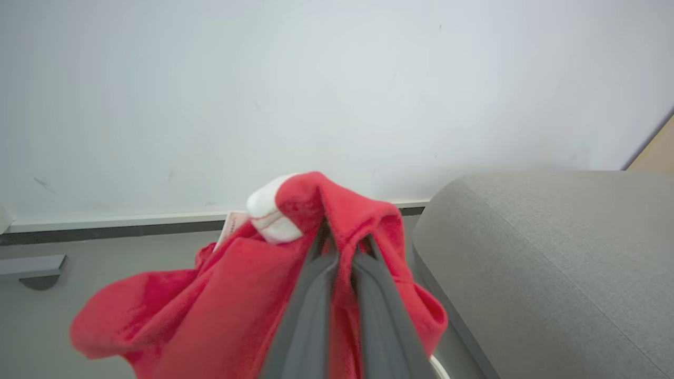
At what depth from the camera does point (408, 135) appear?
75.9cm

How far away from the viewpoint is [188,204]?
2.227 feet

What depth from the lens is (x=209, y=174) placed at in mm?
648

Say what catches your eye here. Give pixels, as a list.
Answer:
- red fabric (210, 295)

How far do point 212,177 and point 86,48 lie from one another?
1.098 ft

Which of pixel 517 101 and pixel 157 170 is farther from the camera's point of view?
pixel 517 101

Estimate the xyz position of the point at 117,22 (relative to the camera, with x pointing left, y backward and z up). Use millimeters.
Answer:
(383, -422, 311)

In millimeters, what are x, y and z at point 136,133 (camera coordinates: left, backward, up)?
(432, -539, 143)

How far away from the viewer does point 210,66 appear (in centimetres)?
50.8

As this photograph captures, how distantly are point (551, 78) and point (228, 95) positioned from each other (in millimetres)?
953

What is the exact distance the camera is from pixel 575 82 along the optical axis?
82.1 cm

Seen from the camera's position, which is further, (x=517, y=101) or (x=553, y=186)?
(x=517, y=101)

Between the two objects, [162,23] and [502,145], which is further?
[502,145]

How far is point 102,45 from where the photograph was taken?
0.434 metres

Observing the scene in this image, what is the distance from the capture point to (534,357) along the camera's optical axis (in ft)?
1.338

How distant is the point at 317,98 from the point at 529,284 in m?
0.571

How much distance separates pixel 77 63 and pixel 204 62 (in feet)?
0.721

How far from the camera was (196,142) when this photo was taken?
589 mm
